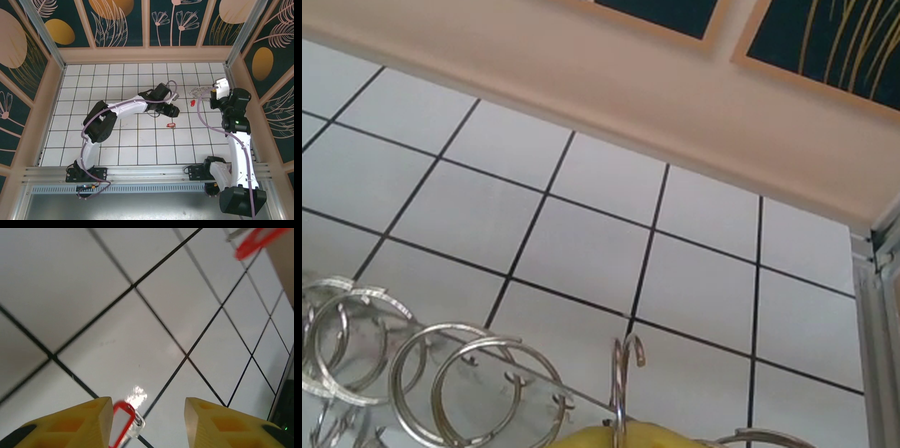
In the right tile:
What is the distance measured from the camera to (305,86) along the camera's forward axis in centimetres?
52.6

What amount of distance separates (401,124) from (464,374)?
0.830 ft

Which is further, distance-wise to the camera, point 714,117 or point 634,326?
point 714,117

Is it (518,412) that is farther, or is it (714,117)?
(714,117)

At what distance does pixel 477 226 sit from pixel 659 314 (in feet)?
0.54

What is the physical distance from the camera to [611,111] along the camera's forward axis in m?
0.60

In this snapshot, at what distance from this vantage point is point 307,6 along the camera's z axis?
595 millimetres

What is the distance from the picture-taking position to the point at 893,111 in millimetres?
531

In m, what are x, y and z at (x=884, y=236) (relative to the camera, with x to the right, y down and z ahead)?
(0.304, 0.013, 0.600)

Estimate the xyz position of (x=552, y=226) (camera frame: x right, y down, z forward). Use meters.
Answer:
(-0.040, 0.002, 0.481)

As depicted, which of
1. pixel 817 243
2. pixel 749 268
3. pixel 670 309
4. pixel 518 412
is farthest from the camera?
pixel 817 243

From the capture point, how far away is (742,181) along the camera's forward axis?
60.4 centimetres

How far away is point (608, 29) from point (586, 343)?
0.986 feet

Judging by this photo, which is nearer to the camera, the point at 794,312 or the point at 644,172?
the point at 794,312

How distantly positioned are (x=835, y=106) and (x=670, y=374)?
0.31m

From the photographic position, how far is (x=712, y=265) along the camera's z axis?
19.46 inches

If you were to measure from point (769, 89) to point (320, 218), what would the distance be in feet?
1.35

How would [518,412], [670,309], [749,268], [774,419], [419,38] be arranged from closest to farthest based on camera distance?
1. [518,412]
2. [774,419]
3. [670,309]
4. [749,268]
5. [419,38]

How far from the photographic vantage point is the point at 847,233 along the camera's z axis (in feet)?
1.86

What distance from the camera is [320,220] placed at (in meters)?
0.43

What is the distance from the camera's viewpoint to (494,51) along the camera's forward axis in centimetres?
58.2

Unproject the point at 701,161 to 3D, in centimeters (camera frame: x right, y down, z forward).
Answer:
(10.7, -6.6, 61.0)

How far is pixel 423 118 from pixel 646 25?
22.4cm
